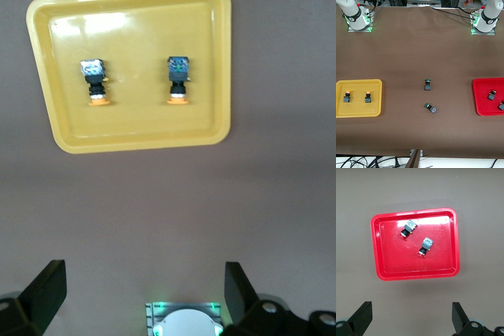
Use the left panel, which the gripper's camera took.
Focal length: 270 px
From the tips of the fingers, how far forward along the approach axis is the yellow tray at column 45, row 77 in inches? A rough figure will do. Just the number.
13
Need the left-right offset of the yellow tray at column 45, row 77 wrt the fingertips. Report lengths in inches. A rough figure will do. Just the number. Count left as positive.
+8
